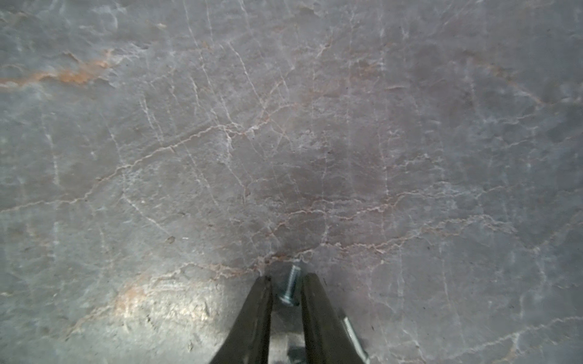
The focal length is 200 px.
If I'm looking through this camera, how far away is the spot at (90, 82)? 95 millimeters
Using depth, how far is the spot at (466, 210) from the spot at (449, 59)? 73 millimeters
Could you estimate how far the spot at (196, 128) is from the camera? 98 millimeters
